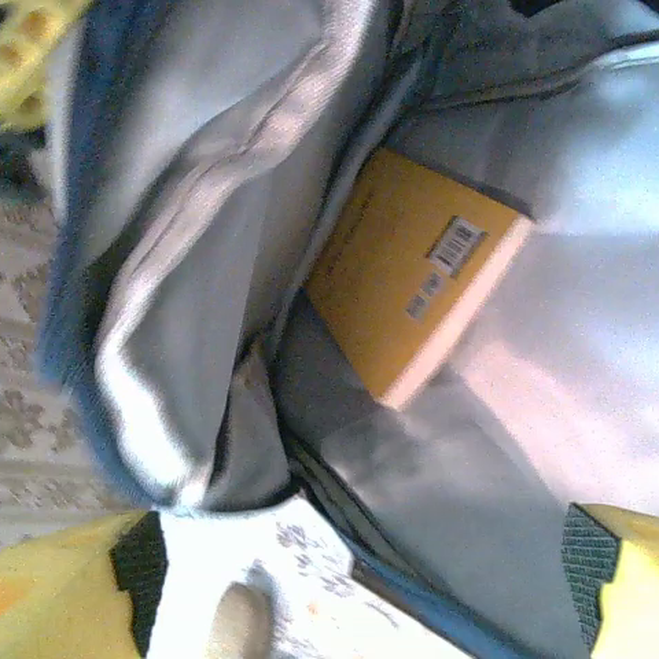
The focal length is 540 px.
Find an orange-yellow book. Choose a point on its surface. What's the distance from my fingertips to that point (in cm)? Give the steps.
Where the fingertips would meet: pixel (363, 533), depth ≈ 9.3 cm
Orange-yellow book: pixel (401, 282), depth ≈ 33.9 cm
Forward = object depth - fingertip depth = 33.9 - 9.3 = 24.6 cm
Right of the fingertips ≈ 2.7 cm
Down from the fingertips ≈ -6.5 cm
Total distance = sqrt(forward^2 + right^2 + down^2) = sqrt(24.6^2 + 2.7^2 + (-6.5)^2) = 25.6 cm
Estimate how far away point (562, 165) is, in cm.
29.2
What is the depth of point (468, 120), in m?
0.35
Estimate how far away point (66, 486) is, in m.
0.60
